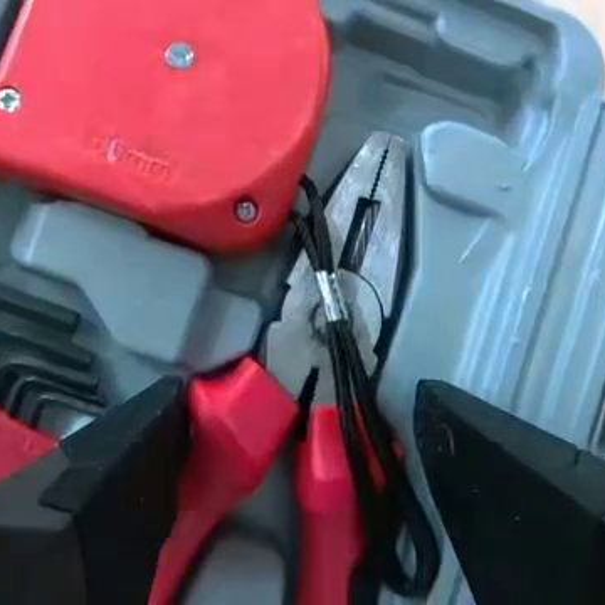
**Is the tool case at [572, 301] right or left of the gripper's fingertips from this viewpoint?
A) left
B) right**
B)

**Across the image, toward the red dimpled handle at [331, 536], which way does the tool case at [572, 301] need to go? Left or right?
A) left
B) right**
A)

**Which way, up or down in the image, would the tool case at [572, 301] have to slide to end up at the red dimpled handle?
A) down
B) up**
A)

